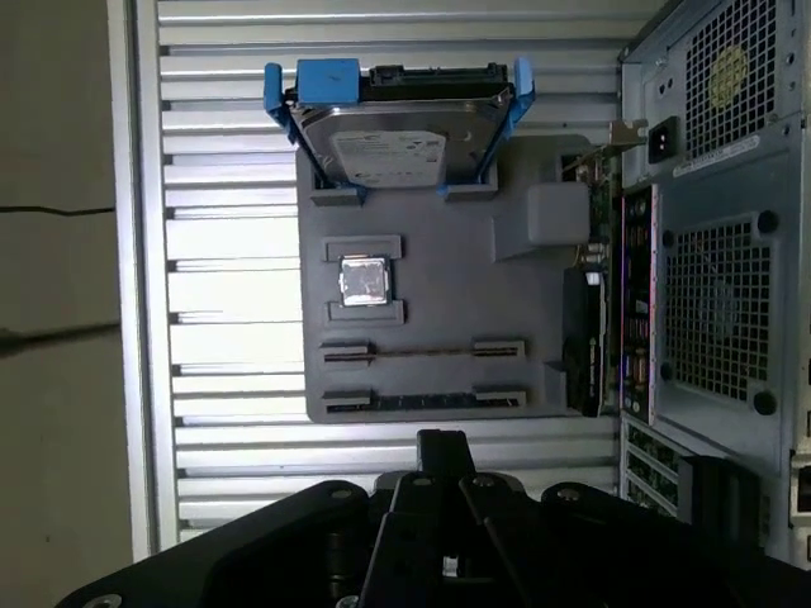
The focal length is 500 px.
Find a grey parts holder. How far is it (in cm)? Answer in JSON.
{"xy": [460, 345], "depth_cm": 36.8}
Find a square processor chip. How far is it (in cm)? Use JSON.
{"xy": [364, 284], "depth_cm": 35.5}
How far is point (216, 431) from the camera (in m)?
0.379
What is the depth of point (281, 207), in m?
0.371
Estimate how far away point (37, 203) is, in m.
1.157
